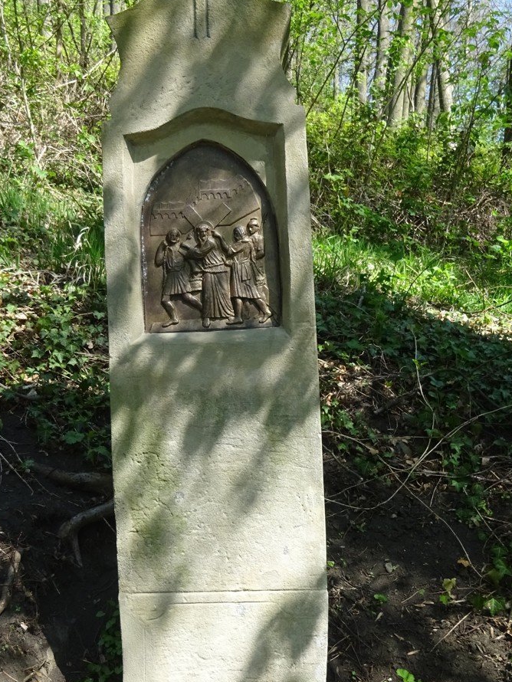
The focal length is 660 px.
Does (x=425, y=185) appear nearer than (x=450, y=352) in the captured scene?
No

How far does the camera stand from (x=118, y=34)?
2.61m

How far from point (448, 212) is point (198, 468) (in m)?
6.40

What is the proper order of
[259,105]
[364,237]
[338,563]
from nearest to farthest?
1. [259,105]
2. [338,563]
3. [364,237]

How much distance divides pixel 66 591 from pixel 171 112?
239 centimetres

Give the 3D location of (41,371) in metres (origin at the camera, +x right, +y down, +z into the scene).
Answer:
(-1.40, 0.20, 4.20)

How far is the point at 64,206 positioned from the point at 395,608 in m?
4.62

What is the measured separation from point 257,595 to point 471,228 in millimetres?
6423

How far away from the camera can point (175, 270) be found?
2.64 m

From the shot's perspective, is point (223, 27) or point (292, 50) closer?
point (223, 27)

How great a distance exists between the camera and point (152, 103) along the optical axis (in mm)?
2571

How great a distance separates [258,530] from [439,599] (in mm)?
1330

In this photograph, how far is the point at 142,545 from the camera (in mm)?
2637

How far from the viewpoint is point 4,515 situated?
3.39 metres

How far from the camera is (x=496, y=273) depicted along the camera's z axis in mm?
6949

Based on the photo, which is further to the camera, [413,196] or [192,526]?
[413,196]

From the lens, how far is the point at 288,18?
2657mm

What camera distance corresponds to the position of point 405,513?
3.81 meters

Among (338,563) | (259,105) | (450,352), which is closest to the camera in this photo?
(259,105)

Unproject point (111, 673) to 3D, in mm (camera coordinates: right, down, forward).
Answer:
(-679, 1571, 2978)

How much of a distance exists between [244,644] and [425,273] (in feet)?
14.5

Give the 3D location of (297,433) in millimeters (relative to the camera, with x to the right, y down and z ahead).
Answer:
(163, 374, 2652)

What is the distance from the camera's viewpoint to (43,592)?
10.6 ft
